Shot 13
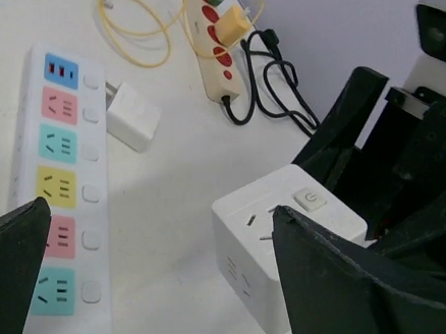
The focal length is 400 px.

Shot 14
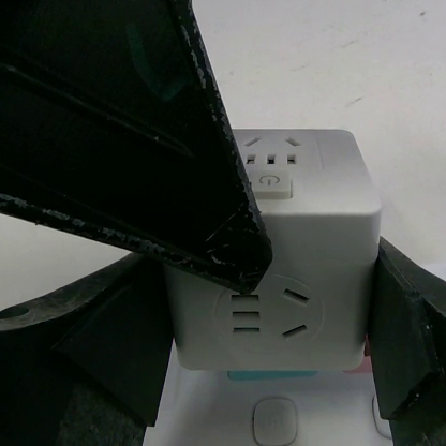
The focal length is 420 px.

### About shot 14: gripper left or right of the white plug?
Left.

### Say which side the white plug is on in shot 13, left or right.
Left.

